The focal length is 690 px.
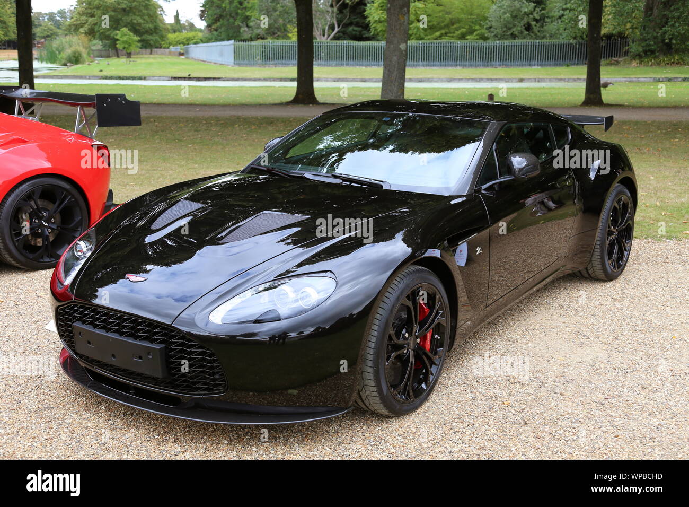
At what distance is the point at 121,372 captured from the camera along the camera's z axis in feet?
10.3

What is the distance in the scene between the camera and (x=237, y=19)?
6919 centimetres

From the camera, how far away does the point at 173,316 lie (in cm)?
291

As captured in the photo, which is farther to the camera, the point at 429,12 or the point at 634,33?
the point at 429,12

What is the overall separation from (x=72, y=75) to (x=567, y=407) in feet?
120

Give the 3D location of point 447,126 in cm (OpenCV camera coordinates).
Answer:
(65, -79, 432)

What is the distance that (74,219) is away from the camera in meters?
5.91

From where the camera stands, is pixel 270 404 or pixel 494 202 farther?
pixel 494 202

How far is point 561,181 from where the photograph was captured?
4.74 m

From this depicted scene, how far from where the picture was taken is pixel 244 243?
3293 mm

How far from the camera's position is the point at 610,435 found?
3.31 m

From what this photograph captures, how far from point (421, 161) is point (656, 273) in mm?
2969

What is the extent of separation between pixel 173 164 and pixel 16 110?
4790 mm

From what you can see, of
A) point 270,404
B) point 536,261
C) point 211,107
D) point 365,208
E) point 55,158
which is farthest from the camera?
point 211,107

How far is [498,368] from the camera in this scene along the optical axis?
160 inches

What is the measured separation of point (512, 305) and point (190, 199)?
6.95ft

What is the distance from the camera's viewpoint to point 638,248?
6695mm

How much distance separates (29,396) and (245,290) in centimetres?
149

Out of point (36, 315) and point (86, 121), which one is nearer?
point (36, 315)

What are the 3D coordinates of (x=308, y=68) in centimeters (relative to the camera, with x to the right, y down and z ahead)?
(-109, -555, 2069)

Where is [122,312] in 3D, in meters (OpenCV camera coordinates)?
(-0.97, 0.26, 3.01)

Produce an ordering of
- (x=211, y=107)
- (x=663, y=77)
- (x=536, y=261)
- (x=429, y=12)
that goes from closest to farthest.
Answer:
(x=536, y=261)
(x=211, y=107)
(x=663, y=77)
(x=429, y=12)

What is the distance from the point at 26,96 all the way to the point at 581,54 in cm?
4436
